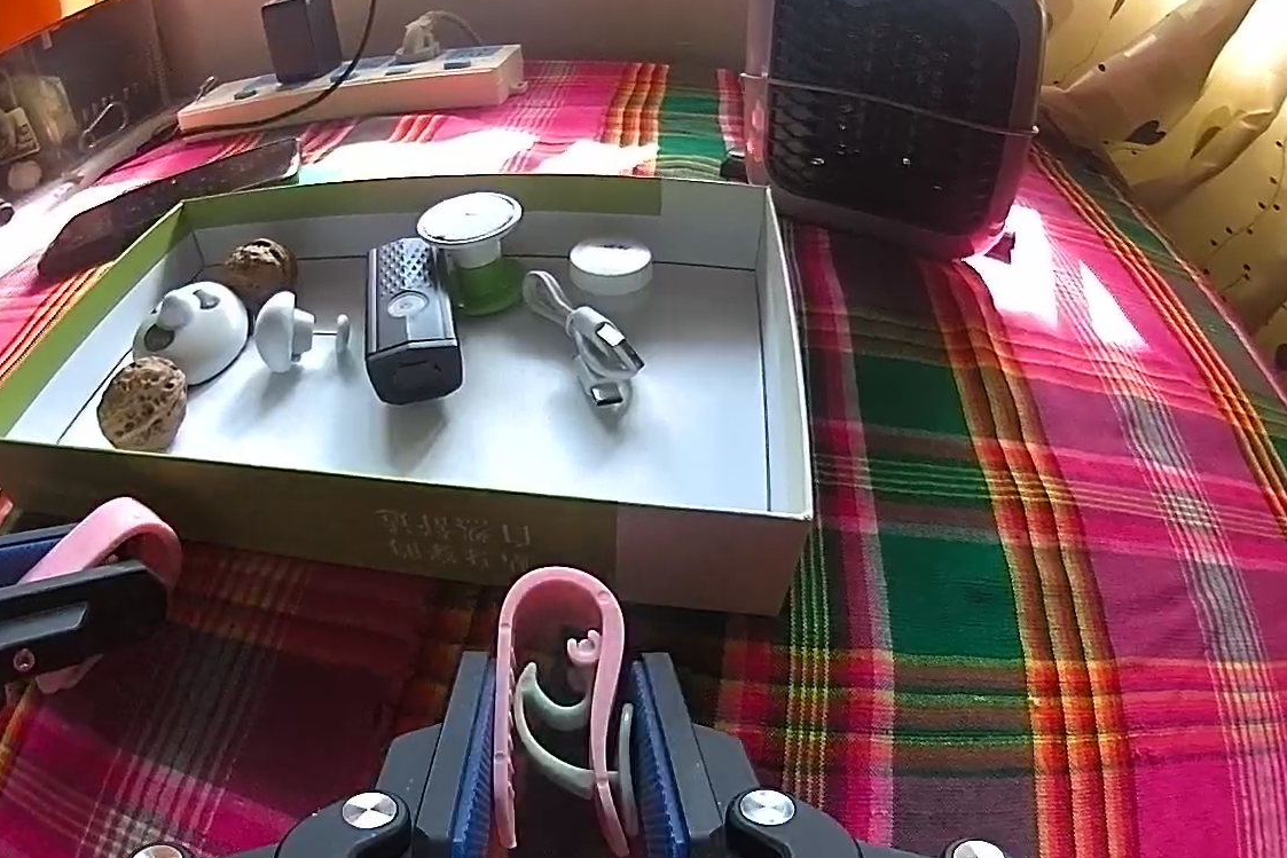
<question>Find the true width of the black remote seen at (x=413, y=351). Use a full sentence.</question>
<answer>The span of the black remote seen at (x=413, y=351) from edge to edge is 2.5 centimetres.</answer>
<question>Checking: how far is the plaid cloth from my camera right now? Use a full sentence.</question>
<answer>Relative to the camera, the plaid cloth sits at a depth of 14.2 centimetres.</answer>
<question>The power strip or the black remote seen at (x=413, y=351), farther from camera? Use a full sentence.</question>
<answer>Comparing the black remote seen at (x=413, y=351) and the power strip, the more distant object is the power strip.</answer>
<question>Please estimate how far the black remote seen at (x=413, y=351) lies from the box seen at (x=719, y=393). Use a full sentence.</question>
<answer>The direct distance between the black remote seen at (x=413, y=351) and the box seen at (x=719, y=393) works out to 8.7 centimetres.</answer>
